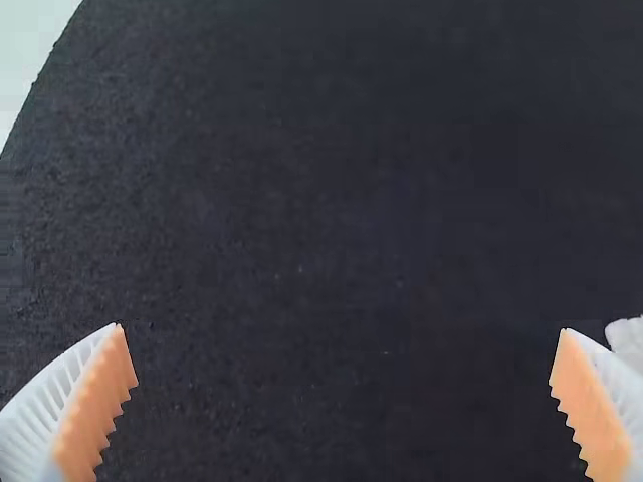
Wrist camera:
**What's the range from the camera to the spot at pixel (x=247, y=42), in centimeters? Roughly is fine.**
29 centimeters or so.

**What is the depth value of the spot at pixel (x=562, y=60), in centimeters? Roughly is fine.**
Roughly 33 centimeters.

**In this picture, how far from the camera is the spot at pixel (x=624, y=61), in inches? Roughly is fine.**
Depth: 14 inches.

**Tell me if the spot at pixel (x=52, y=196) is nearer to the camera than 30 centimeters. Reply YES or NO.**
YES

